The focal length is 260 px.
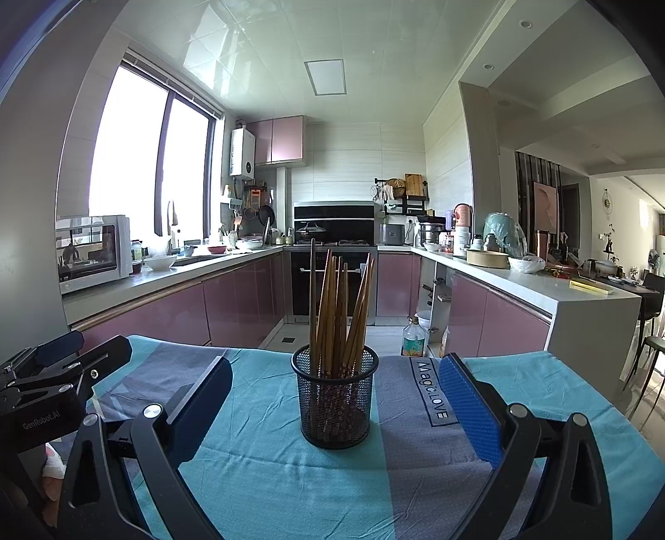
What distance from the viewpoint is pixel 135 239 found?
122.4 centimetres

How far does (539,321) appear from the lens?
0.550 m

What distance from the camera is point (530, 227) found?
8.997 feet

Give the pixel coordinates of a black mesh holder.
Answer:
(335, 405)

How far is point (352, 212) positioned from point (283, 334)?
1517 millimetres

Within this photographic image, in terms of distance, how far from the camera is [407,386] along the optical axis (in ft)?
1.146

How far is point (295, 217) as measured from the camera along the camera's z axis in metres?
2.857

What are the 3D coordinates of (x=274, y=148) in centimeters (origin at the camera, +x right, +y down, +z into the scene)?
(-68.5, -158.1, 253.6)

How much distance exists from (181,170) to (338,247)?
1648mm

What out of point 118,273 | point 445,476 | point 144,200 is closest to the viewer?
point 445,476

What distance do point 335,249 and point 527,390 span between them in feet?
7.333

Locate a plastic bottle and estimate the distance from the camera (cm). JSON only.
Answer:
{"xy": [412, 339], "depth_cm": 177.3}

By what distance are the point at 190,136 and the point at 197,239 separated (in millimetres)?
1004

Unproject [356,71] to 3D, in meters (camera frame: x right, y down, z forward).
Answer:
(0.183, -1.791, 1.545)

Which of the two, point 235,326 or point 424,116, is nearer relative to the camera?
point 235,326

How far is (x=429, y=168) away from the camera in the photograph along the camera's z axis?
258.3cm

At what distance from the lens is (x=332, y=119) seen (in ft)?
8.380

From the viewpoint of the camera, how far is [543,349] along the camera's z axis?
51.6 centimetres

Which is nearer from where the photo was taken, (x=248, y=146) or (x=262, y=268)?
(x=262, y=268)
